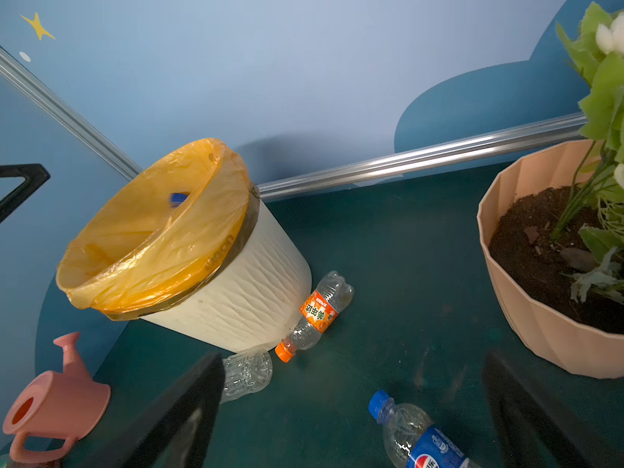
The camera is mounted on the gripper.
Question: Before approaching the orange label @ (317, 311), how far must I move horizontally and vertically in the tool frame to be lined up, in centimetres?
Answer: left: 4 and down: 24

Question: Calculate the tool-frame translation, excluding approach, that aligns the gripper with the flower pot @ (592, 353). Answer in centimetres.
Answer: right: 20 and down: 10

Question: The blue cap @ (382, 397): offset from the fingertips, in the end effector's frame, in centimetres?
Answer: right: 5, down: 26 and forward: 14

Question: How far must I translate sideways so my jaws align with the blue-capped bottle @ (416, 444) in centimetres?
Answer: right: 8

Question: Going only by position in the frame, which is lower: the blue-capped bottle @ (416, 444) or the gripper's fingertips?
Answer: the blue-capped bottle @ (416, 444)

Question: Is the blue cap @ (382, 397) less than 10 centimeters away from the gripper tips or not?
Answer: no

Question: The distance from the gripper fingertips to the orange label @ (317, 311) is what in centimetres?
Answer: 36

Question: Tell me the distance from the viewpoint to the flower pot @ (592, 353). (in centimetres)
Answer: 21

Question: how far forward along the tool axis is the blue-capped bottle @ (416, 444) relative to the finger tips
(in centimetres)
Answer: 9

